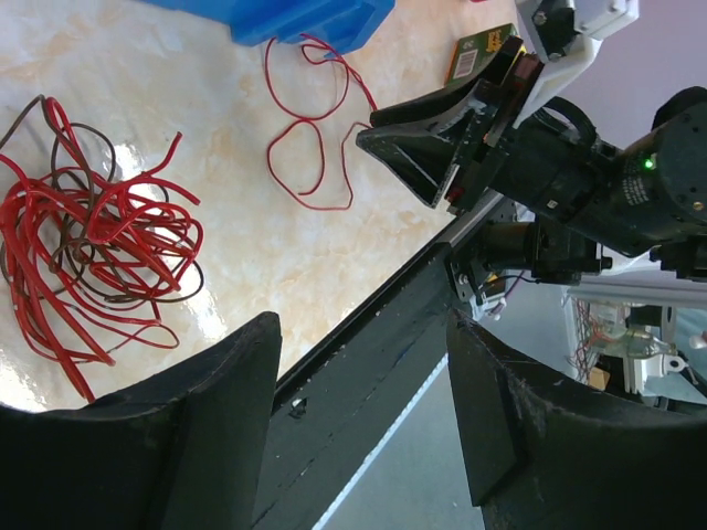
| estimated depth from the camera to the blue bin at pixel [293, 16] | 10 inches. |
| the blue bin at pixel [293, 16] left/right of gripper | Left. |
